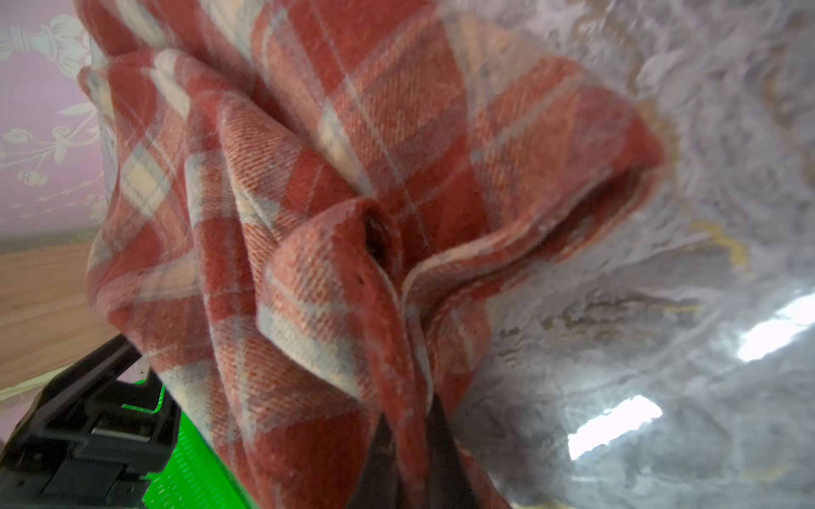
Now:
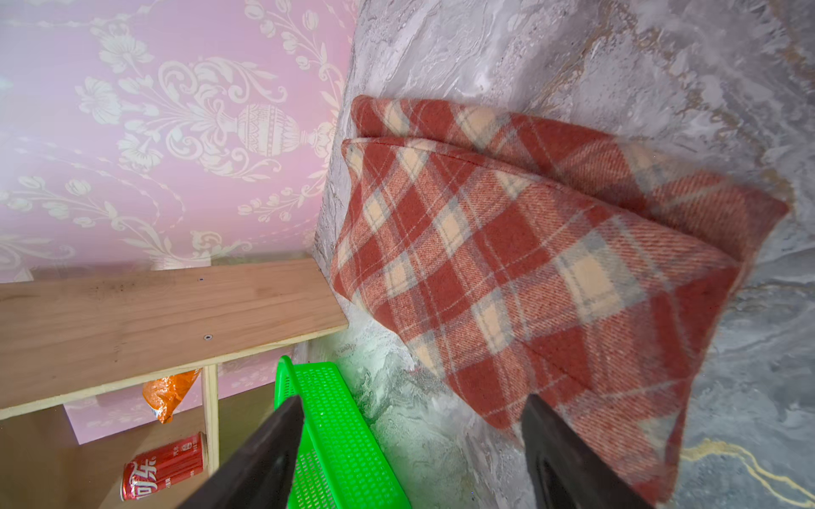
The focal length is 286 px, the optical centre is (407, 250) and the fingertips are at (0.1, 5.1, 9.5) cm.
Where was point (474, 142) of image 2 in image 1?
[235, 45]
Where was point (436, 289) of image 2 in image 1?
[221, 298]
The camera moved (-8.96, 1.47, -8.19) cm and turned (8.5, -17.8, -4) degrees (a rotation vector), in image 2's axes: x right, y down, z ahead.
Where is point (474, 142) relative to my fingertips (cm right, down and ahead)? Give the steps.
In image 1: (235, 45)
Lens distortion: small
Corrected for the turn = (235, 45) rotated by (-8.5, 17.8, 4) degrees = (359, 115)
Shift in x = 359 - 474 = -115 px
Pixels from centre = 359 - 407 = -48 px
Depth = (focal length * move right - pixels from centre * move ahead) / shift = (286 * (-8.96) - (-48) * (-8.19)) / (-115) = (-2562.56 - 393.12) / (-115) = -2955.68 / (-115) = 25.7 cm
Right of the camera ≈ 6.0 cm
Down from the camera ≈ -9.0 cm
Offset = (right, down, depth) - fingertips = (6.0, -9.0, 25.7) - (0.1, 5.1, 9.5) = (5.9, -14.1, 16.2) cm
Between the fingers? no
